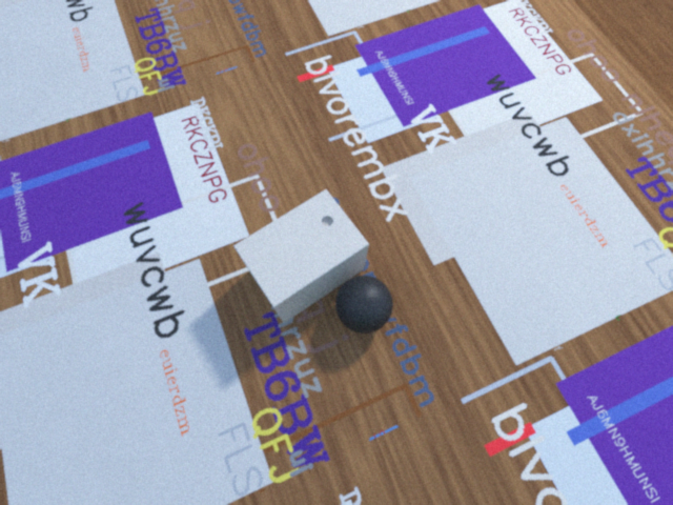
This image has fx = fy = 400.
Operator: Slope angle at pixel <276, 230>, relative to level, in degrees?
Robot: 0
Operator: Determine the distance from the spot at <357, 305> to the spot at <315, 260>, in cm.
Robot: 4
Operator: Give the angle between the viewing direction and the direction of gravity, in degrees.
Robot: 21
